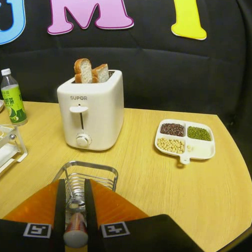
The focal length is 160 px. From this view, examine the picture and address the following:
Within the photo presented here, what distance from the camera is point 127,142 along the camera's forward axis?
15.83 inches

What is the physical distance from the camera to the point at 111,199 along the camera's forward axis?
0.353ft

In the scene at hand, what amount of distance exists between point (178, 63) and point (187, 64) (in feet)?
0.135

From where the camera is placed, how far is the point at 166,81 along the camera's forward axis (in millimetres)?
619

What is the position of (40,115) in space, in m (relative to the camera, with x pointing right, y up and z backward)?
(-0.297, 0.039, -0.511)

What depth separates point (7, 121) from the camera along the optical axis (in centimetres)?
46.3

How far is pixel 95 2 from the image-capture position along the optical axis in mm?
430

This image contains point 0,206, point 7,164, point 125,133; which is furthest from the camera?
point 125,133

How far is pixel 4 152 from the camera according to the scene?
0.294m

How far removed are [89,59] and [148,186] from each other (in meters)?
0.533

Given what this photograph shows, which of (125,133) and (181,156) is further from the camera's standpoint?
(125,133)

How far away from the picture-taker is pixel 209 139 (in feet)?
1.252

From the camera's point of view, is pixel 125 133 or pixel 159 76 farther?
pixel 159 76

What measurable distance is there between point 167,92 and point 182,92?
6.4 cm

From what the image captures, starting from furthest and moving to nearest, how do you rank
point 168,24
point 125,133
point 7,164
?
point 168,24
point 125,133
point 7,164

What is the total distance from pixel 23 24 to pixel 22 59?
19.6 cm

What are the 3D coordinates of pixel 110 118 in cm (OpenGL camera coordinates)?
(-3.1, 1.6, -32.5)

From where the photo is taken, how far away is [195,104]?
67.7 cm

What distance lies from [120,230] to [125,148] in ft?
1.032

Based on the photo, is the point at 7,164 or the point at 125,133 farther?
the point at 125,133

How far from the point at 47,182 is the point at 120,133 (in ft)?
0.769

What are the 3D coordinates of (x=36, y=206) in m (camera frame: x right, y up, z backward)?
(-0.052, -0.062, -0.082)

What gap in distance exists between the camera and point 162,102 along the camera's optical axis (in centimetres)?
67.2
